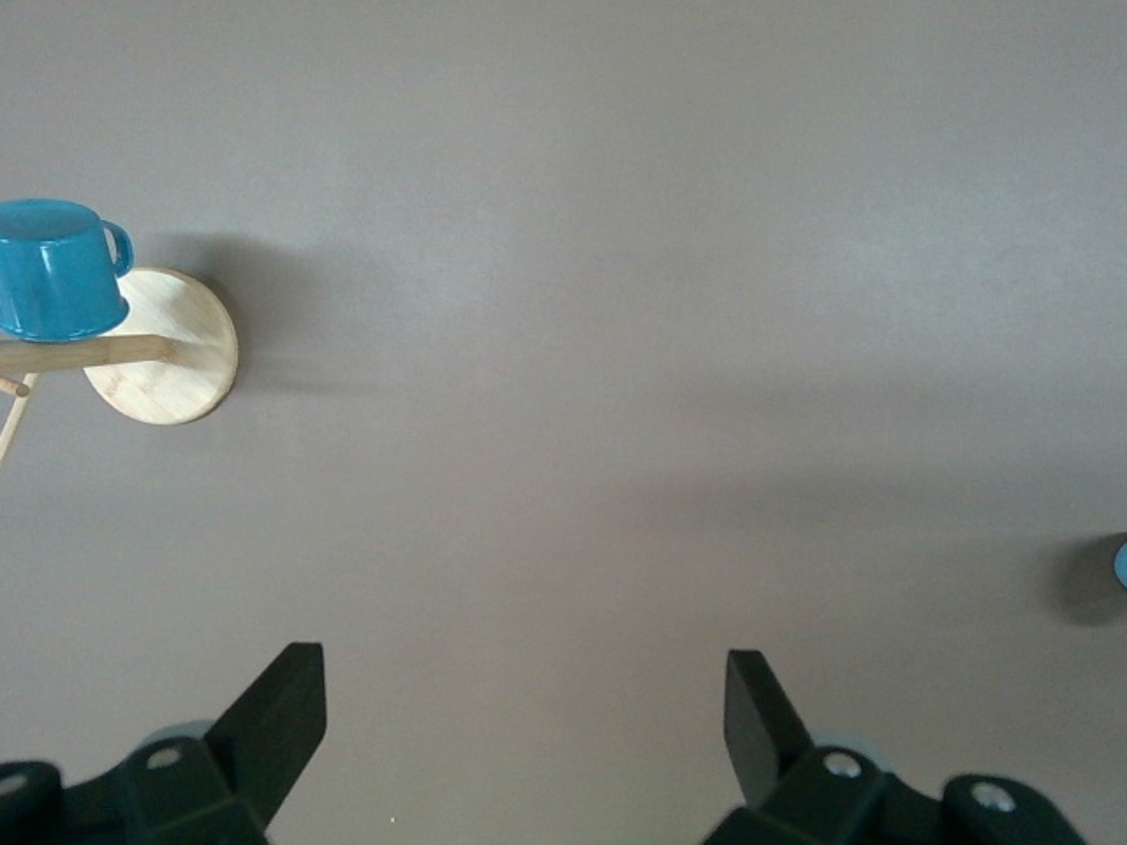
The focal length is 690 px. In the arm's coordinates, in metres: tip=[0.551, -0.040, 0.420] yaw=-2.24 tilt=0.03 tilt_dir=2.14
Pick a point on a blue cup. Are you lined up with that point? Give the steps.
Blue cup: pixel (60, 294)
Going straight down, the gripper lands at: (562, 444)
Offset right in the picture ≈ -0.308 m
Offset up in the picture ≈ 0.122 m
Picture right, in the arm's axes = (cos(yaw), sin(yaw)) = (cos(-2.24), sin(-2.24)) = (-0.620, -0.784)
Picture up, in the arm's axes = (-sin(yaw), cos(yaw)) = (0.784, -0.620)
Move = offset right * picture right + offset up * picture up = -0.308 * (-0.620, -0.784) + 0.122 * (0.784, -0.620) = (0.287, 0.166) m
Target = tip + move = (0.551, -0.040) + (0.287, 0.166) = (0.838, 0.126) m
Distance to move = sqrt(0.287^2 + 0.166^2) = 0.332 m
Lined up (within 0.02 m)? 0.332 >= 0.02, so no
